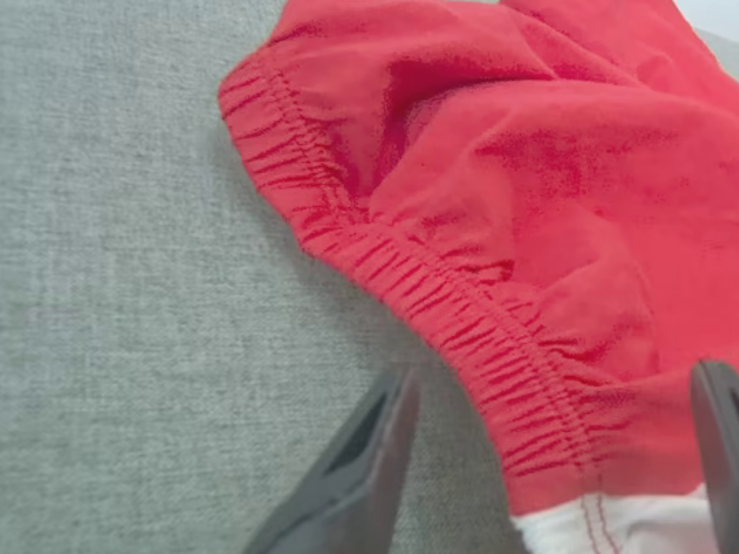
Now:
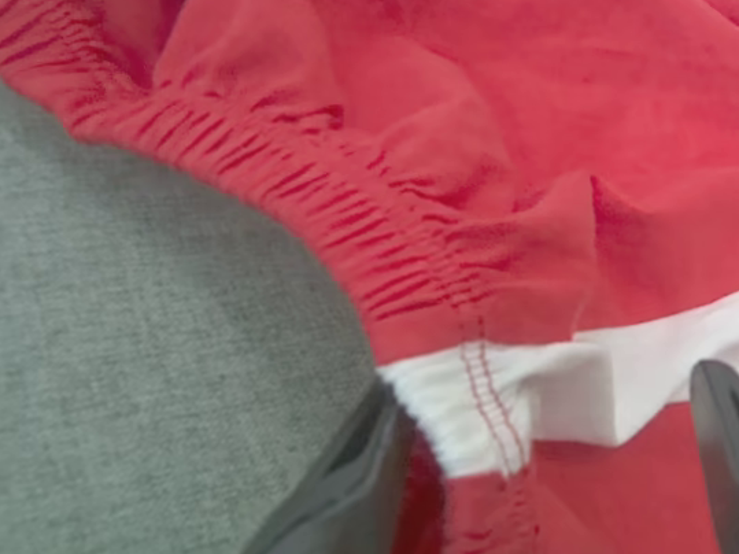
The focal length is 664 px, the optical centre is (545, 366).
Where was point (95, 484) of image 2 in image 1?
out of view
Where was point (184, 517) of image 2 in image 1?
out of view
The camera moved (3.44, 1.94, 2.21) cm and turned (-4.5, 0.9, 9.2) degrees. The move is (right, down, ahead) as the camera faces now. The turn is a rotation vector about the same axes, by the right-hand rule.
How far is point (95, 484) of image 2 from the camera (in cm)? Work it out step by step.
Same point in image 1: out of view, so can't triangulate
Depth ~ 10.4 cm
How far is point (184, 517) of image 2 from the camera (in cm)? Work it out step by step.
Same point in image 1: out of view, so can't triangulate
Depth ~ 10.7 cm
